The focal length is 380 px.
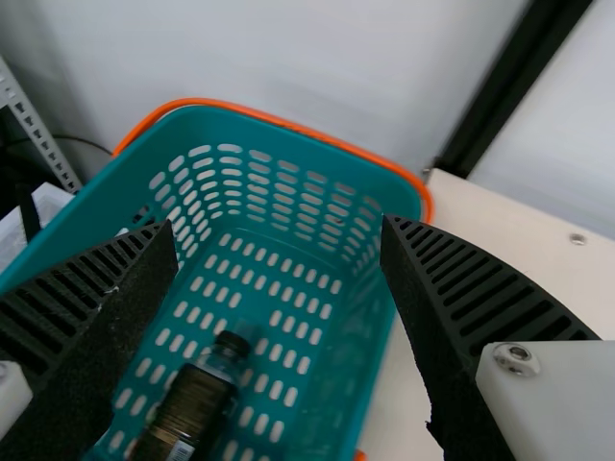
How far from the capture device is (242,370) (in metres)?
0.43

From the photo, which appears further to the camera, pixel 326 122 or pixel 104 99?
pixel 104 99

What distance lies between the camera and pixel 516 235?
0.40 m

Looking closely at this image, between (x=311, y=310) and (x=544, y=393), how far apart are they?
16.59 inches

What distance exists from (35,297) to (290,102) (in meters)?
0.46

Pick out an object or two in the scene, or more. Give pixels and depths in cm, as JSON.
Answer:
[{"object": "dark coffee bottle", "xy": [192, 408], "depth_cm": 34.4}, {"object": "basket", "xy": [360, 383], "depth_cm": 24.3}]

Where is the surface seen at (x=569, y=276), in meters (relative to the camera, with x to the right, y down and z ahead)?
(0.269, 0.053, 0.381)

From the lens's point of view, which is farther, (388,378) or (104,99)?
(104,99)

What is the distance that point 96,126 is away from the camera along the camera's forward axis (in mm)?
789

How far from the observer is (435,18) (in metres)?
0.36

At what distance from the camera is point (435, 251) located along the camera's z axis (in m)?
0.11

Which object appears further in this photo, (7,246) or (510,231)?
(7,246)

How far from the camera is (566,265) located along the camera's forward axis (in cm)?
38.7

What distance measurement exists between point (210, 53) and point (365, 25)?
0.723 ft

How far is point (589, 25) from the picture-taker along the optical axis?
0.33 metres

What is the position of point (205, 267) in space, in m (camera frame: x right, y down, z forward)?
(-0.135, 0.057, 0.493)

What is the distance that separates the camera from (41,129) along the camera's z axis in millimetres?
777

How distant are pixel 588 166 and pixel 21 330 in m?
0.51
